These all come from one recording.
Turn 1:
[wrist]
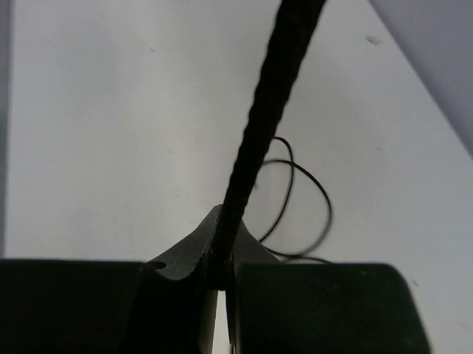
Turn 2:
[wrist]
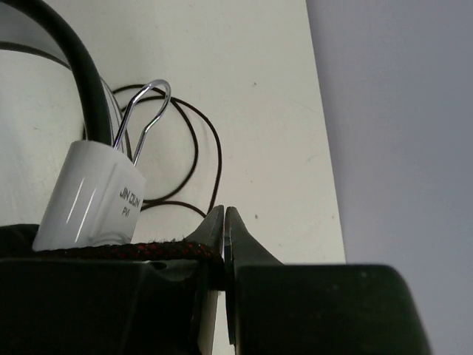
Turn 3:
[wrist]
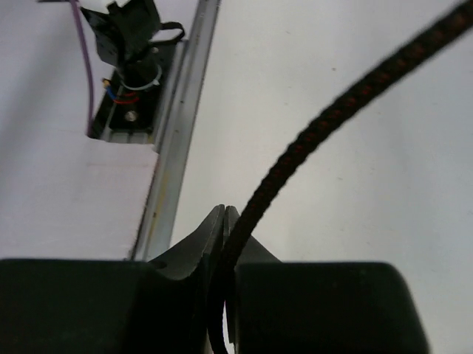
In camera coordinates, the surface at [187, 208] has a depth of 0.367 m.
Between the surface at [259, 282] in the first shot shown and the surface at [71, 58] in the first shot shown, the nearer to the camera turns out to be the surface at [259, 282] in the first shot shown.
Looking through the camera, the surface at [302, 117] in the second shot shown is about 0.518 m away.
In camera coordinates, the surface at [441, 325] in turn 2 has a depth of 0.491 m.
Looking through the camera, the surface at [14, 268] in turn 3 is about 0.034 m away.
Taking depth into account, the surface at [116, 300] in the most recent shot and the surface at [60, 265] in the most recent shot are 0.009 m apart.
